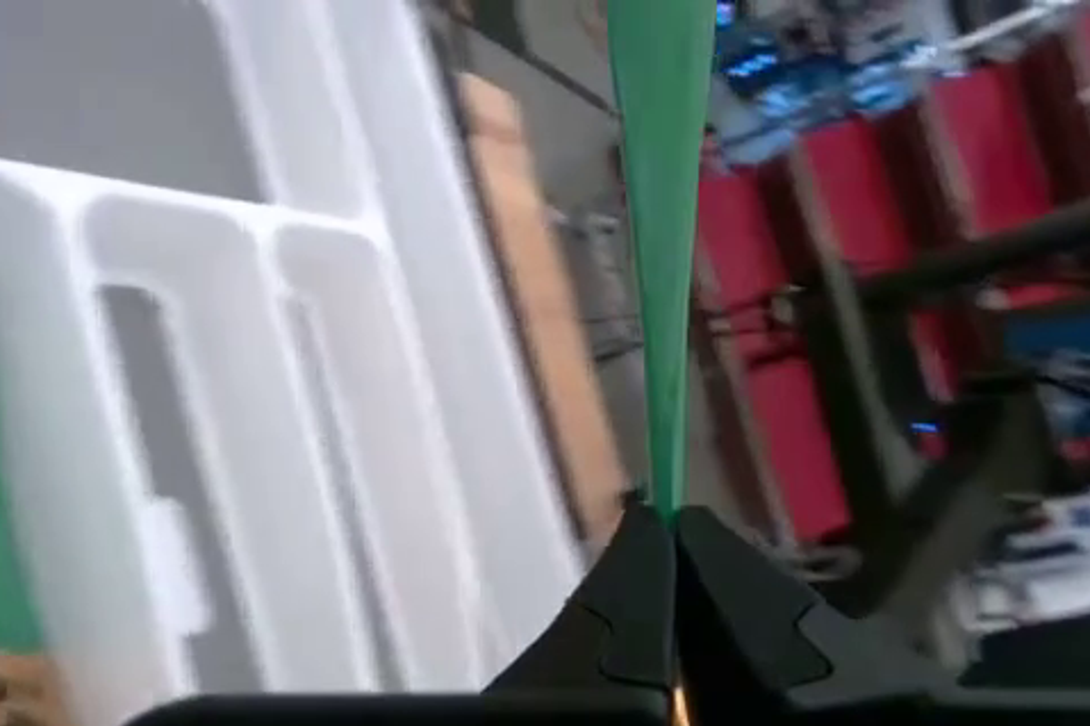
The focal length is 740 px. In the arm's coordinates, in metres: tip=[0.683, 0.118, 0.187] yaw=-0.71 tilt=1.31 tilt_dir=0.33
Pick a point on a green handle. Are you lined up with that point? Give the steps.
Green handle: pixel (658, 444)
Where the gripper would land if lowered vertically: (33, 693)
Gap right in the picture: about -0.017 m, after correcting for the viewing angle (in raw pixels, the point is right of the landing spot)
Gap up in the picture: about 0.006 m
Picture right, in the arm's axes = (cos(yaw), sin(yaw)) = (cos(-0.71), sin(-0.71)) = (0.758, -0.652)
Picture up, in the arm's axes = (-sin(yaw), cos(yaw)) = (0.652, 0.758)
Move = gap right * picture right + gap up * picture up = -0.017 * (0.758, -0.652) + 0.006 * (0.652, 0.758) = (-0.009, 0.016) m
New position = tip + move = (0.683, 0.118) + (-0.009, 0.016) = (0.674, 0.134) m
Length of the move = sqrt((-0.009)^2 + 0.016^2) = 0.018 m
Lined up (within 0.02 m)? 0.018 < 0.02, so yes
